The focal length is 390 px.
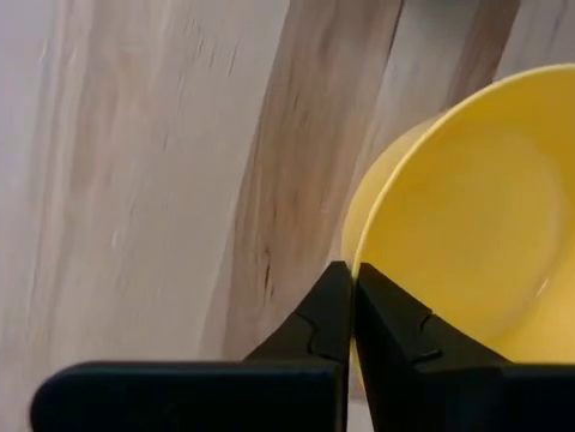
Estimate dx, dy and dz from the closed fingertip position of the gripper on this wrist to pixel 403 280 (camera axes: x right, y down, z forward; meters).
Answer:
(0.025, 0.003, 0.033)

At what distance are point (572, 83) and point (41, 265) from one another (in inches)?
8.25

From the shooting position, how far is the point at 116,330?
180 mm

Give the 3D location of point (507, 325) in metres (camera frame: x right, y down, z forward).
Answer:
(0.090, 0.045, 0.151)

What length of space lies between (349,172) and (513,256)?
7.4 cm

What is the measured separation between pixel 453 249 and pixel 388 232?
0.03m

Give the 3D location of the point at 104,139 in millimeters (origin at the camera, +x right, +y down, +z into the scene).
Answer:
(-76, -32, 166)

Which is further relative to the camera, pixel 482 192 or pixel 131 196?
pixel 131 196

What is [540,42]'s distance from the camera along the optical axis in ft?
0.50

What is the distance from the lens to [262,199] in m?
0.17

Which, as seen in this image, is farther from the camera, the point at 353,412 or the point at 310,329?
the point at 353,412

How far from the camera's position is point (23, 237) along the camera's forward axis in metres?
0.17

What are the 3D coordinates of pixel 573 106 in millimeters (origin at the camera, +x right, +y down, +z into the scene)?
(86, -33, 111)

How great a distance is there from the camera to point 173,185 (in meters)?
0.17

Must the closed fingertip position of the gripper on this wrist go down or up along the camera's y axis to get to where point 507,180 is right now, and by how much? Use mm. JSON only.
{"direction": "up", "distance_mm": 34}

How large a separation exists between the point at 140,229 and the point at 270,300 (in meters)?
0.06

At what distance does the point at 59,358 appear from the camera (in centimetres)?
18.4

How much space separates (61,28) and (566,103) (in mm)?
185

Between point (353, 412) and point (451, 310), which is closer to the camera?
point (451, 310)

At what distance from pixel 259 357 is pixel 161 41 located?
0.14 metres

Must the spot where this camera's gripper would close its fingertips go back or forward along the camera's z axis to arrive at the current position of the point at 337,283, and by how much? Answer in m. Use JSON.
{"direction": "back", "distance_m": 0.020}

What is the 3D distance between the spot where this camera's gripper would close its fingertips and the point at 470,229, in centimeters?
6.6

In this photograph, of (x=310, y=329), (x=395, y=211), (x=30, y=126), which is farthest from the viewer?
(x=30, y=126)

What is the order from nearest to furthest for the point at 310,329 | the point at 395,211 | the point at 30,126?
the point at 310,329, the point at 395,211, the point at 30,126

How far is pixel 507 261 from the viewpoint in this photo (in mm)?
149

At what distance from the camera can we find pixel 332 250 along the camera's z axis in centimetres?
17.0

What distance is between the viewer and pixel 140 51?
160 millimetres
